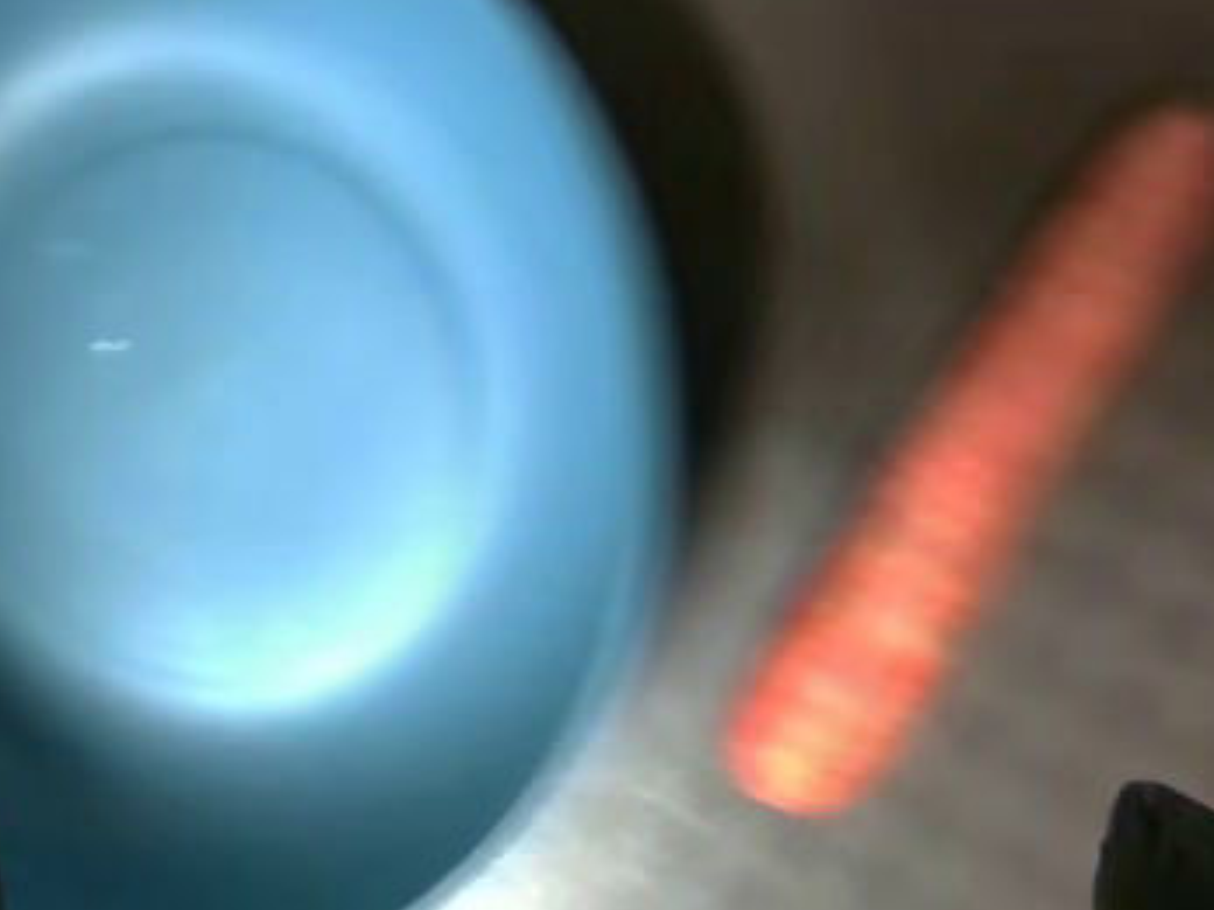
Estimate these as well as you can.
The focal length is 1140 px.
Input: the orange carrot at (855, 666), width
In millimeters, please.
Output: 23
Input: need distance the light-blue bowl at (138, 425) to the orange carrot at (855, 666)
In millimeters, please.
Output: 152
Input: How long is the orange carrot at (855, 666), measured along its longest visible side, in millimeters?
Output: 133
